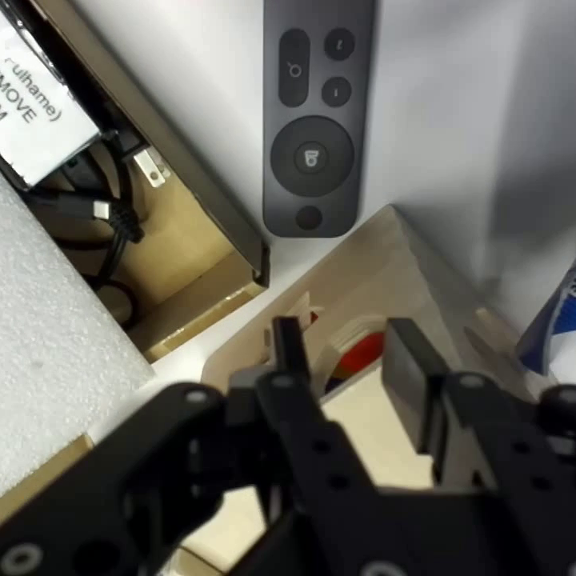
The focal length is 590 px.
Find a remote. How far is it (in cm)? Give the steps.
Position in the image: (319, 30)
Opposite edges: (263, 118), (364, 118)
Span in the image = 364 − 263 = 101 px
True span ≈ 4.6 cm
Depth = focal length × true span / span in the image = 590 × 4.6 / 101 = 26.9 cm
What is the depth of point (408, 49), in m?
0.254
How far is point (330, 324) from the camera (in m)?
0.241
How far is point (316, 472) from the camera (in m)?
0.091
